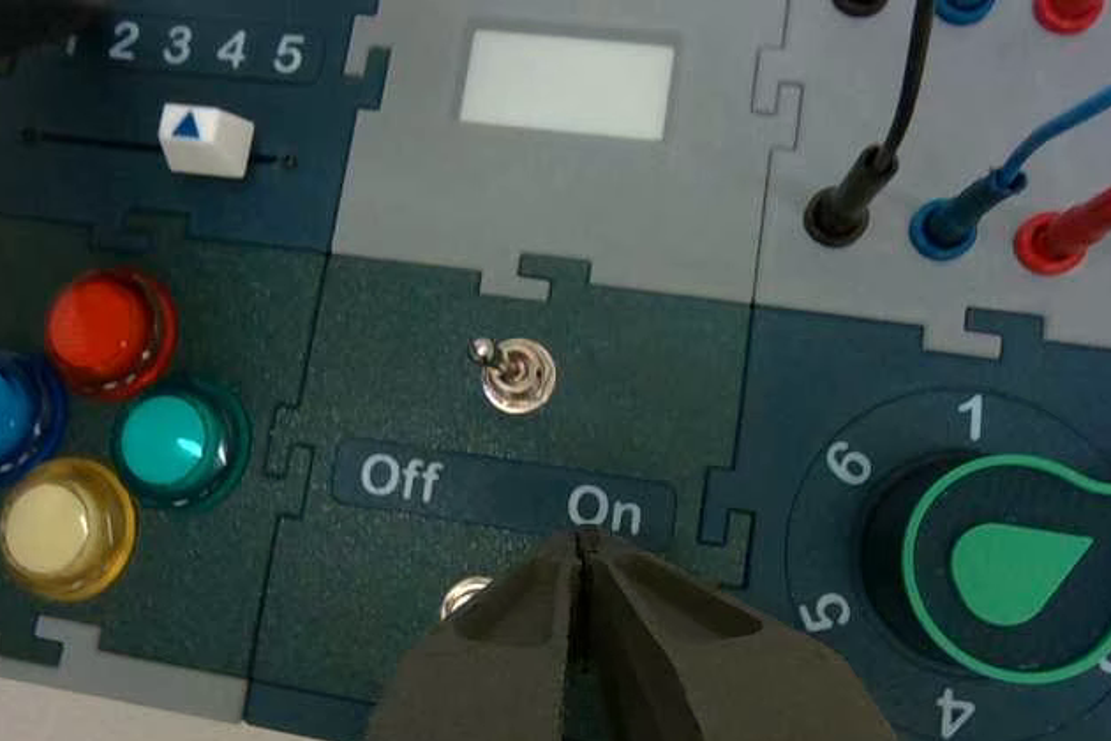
Loading items starting from the right side of the image, is the taller upright toggle at pixel (514, 374) loaded after or before the green knob at pixel (1025, 568)?
[a] before
[b] after
Answer: [b] after
The arm sets a ruler down so it separates the green knob at pixel (1025, 568) from the taller upright toggle at pixel (514, 374). Which side of the ruler is the green knob at pixel (1025, 568) on in the image, left or right?
[a] left
[b] right
Answer: [b] right
